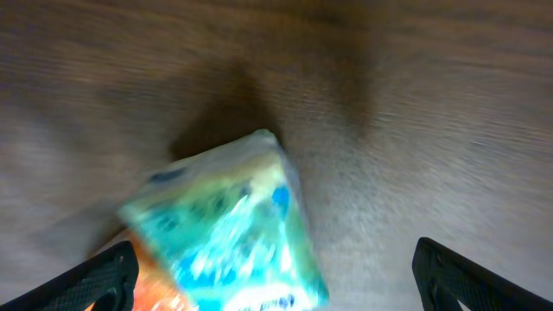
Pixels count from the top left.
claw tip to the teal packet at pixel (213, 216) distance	27 millimeters
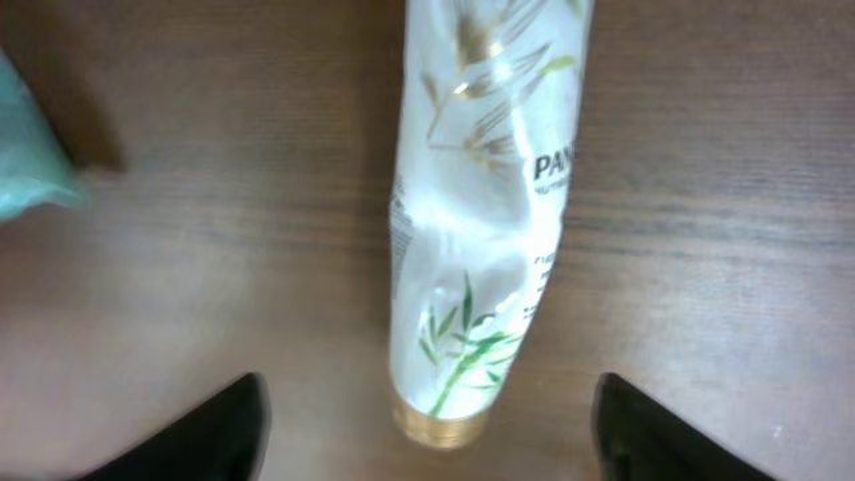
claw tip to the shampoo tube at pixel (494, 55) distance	75 millimeters
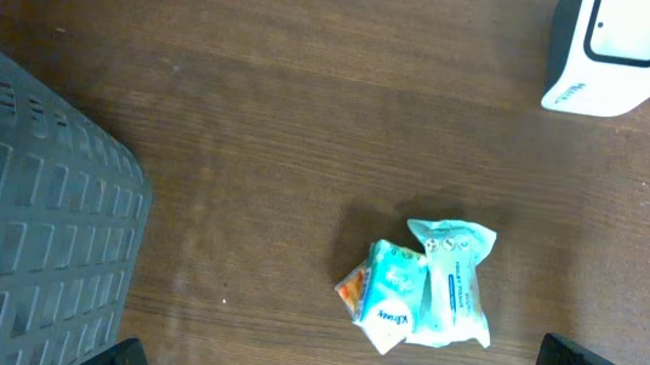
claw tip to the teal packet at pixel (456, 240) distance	278 millimeters
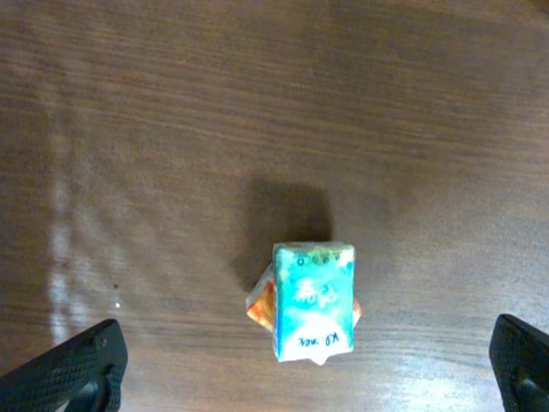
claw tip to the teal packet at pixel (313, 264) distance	142 millimeters
